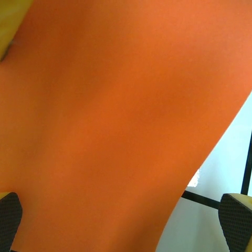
how far the orange sheet at (x=107, y=116) from gripper fingers 0.042 meters
